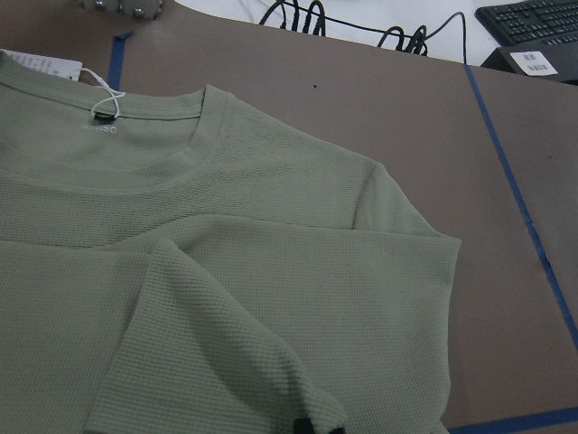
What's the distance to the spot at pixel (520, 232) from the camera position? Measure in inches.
~16.3 inches
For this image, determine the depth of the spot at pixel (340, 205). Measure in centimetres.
~36.2 centimetres
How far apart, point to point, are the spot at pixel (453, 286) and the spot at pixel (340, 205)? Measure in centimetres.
~11.9 centimetres
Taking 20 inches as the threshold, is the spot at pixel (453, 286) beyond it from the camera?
No
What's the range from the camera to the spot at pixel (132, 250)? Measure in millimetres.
~284 millimetres
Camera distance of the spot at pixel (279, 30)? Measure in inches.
~17.7 inches
